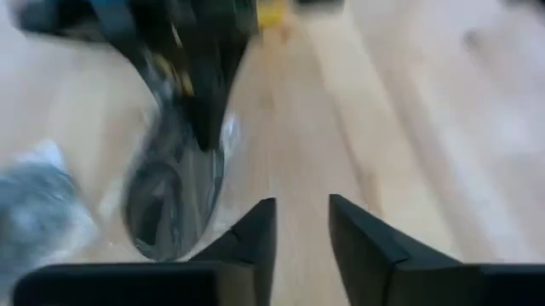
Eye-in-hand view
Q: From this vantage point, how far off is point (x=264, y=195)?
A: About 7.1 inches
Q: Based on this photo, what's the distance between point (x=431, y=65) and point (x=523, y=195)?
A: About 4.8 inches
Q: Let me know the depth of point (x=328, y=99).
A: About 8.6 inches
